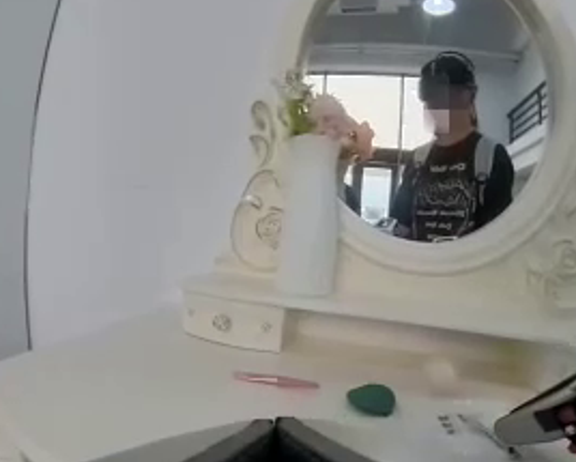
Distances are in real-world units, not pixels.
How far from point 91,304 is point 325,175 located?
0.671m

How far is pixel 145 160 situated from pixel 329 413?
2.071ft

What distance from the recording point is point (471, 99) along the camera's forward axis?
0.531 meters

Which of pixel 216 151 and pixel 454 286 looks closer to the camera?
pixel 454 286

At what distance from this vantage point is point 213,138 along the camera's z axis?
0.633m

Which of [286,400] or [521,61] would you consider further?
[521,61]

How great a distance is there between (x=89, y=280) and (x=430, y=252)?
780mm

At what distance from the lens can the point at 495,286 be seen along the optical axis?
0.478m

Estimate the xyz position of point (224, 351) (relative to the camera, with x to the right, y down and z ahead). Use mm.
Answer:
(-93, 175, 445)

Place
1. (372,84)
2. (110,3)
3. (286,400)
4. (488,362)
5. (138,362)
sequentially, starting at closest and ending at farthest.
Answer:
(286,400), (138,362), (488,362), (372,84), (110,3)

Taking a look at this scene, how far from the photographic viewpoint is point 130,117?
2.296 feet

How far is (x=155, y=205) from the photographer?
0.673m

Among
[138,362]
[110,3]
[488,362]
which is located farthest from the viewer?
[110,3]

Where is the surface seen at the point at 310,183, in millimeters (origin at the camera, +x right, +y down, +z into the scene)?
(33, -69, 473)

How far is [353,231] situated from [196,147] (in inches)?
14.13

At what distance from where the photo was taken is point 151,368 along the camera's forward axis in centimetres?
36.5

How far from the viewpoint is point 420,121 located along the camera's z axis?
0.558m

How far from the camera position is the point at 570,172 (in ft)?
1.454

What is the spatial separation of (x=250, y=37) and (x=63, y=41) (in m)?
0.638

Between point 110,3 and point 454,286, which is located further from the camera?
point 110,3

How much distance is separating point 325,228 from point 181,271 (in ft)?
1.120

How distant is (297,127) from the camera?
18.92 inches

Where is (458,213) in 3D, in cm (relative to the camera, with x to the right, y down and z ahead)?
(29.0, -3.4, 52.0)
